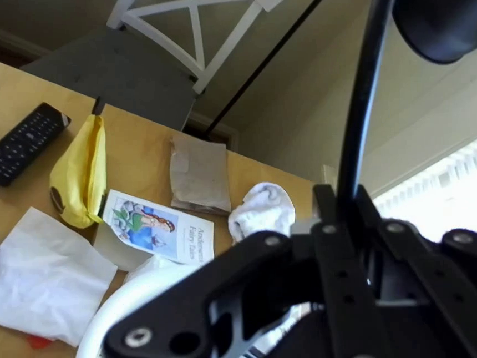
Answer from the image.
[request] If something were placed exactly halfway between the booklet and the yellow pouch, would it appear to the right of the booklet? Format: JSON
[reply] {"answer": "no"}
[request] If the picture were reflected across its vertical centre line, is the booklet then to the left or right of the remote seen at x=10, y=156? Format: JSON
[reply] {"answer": "left"}
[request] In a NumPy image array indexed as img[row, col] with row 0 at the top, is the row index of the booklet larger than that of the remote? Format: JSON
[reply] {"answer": "yes"}
